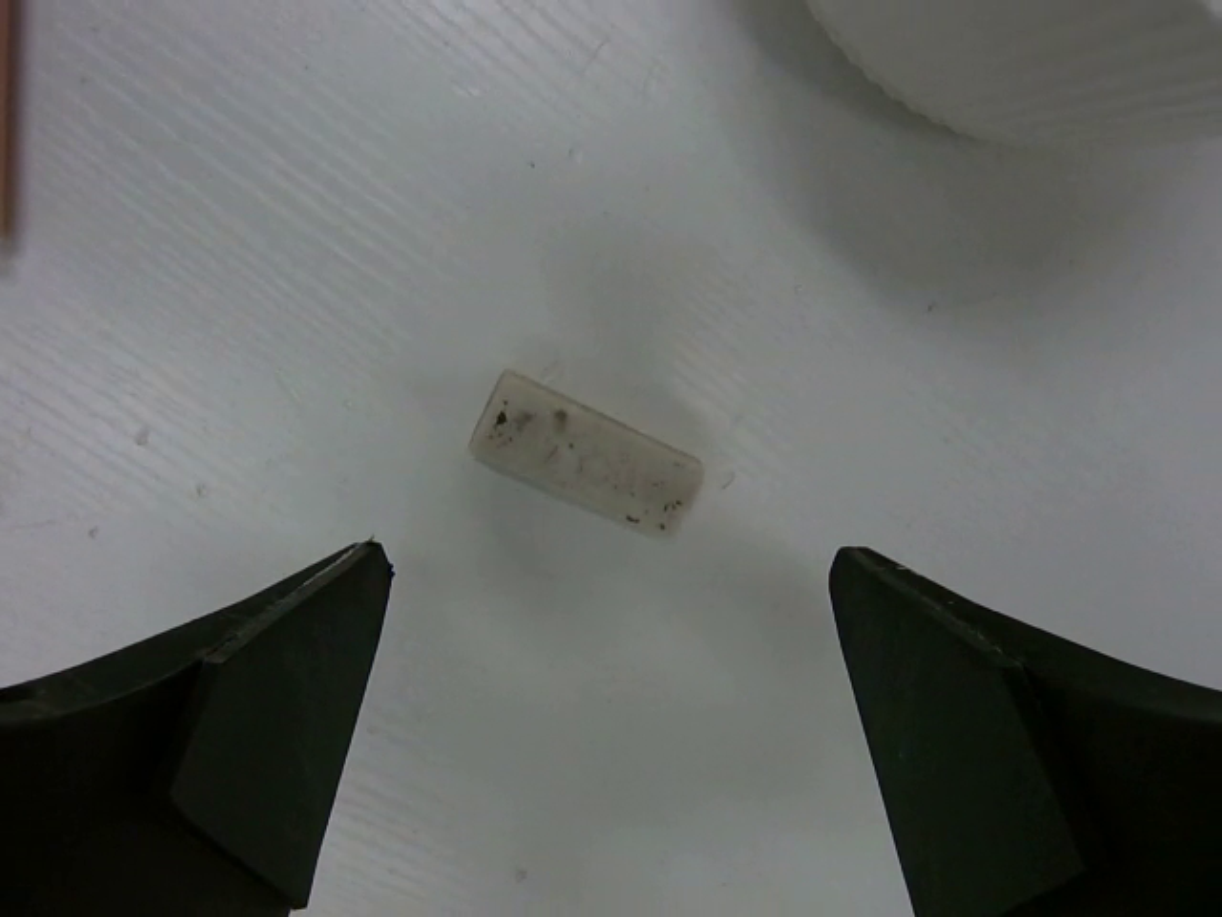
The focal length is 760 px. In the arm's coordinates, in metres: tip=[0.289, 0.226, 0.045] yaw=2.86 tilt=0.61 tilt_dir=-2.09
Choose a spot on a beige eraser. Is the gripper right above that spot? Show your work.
Beige eraser: pixel (587, 451)
Spot straight below the gripper: (583, 505)
Gap right in the picture ≈ 0.000 m
Gap up in the picture ≈ 0.014 m
Picture right, in the arm's axes = (cos(yaw), sin(yaw)) = (cos(2.86), sin(2.86)) = (-0.961, 0.278)
Picture up, in the arm's axes = (-sin(yaw), cos(yaw)) = (-0.278, -0.961)
Move = gap right × picture right + gap up × picture up = 0.000 × (-0.961, 0.278) + 0.014 × (-0.278, -0.961) = (-0.004, -0.013) m
New position = tip + move = (0.289, 0.226) + (-0.004, -0.013) = (0.285, 0.213) m
Length of the move = √((-0.004)² + (-0.013)²) = 0.014 m
Lined up (within 0.02 m)? 0.014 < 0.02, so yes
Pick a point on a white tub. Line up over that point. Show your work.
White tub: pixel (1012, 69)
Spot straight below the gripper: (583, 505)
Gap right in the picture ≈ 0.065 m
Gap up in the picture ≈ 0.086 m
Picture right, in the arm's axes = (cos(yaw), sin(yaw)) = (cos(2.86), sin(2.86)) = (-0.961, 0.278)
Picture up, in the arm's axes = (-sin(yaw), cos(yaw)) = (-0.278, -0.961)
Move = gap right × picture right + gap up × picture up = 0.065 × (-0.961, 0.278) + 0.086 × (-0.278, -0.961) = (-0.086, -0.065) m
New position = tip + move = (0.289, 0.226) + (-0.086, -0.065) = (0.203, 0.161) m
Length of the move = √((-0.086)² + (-0.065)²) = 0.108 m
Lined up before the move (within 0.02 m)? 0.108 ≥ 0.02, so no
